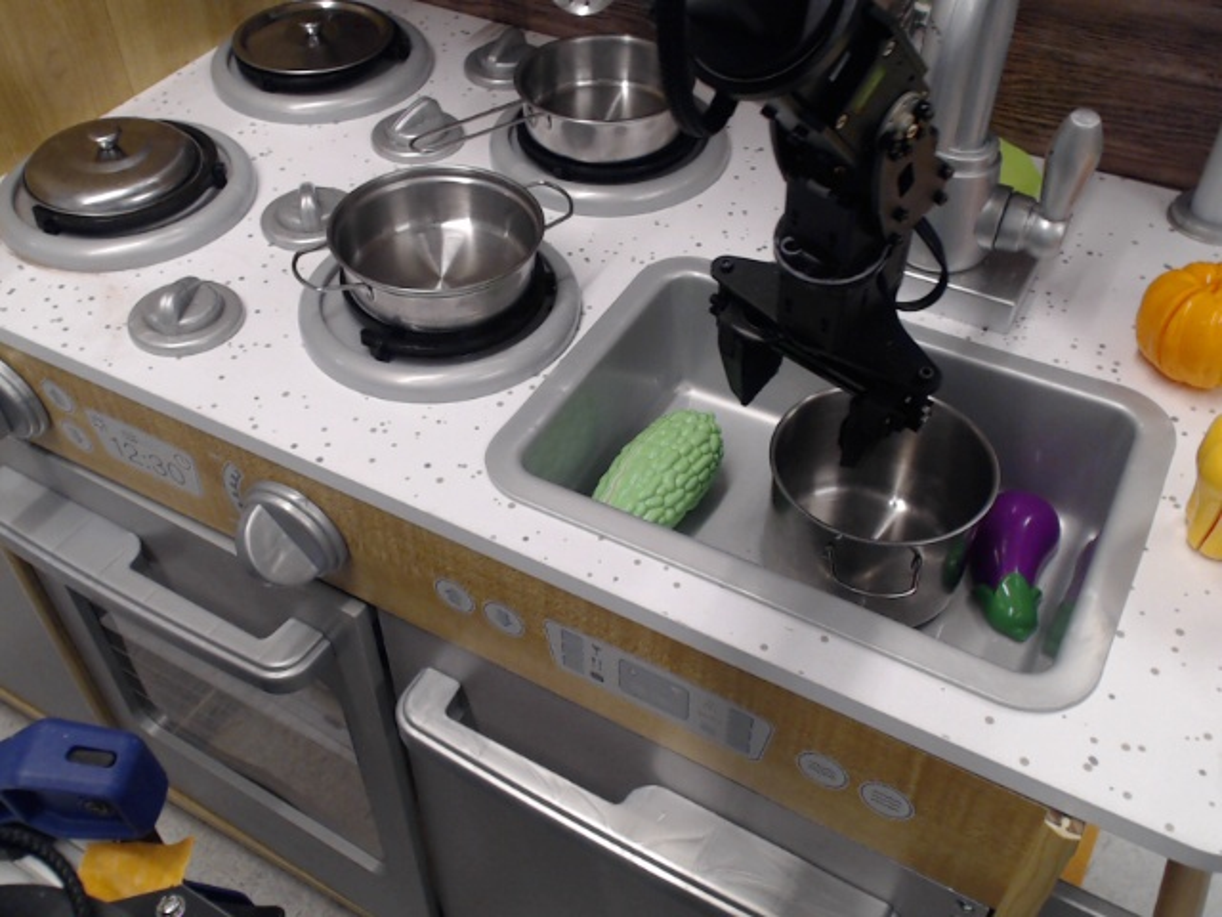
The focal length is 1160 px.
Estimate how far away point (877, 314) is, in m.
0.448
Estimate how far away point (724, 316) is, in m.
0.471
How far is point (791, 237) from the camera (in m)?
0.409
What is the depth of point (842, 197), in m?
0.375
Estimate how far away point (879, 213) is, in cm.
37.2
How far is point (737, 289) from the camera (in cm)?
45.9
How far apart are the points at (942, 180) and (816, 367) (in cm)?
9.6
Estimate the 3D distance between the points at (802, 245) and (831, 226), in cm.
2.0
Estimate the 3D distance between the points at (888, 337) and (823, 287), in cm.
5.1
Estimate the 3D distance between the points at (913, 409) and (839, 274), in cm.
7.3
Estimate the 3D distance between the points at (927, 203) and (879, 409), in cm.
8.3
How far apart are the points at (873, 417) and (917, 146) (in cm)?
11.7
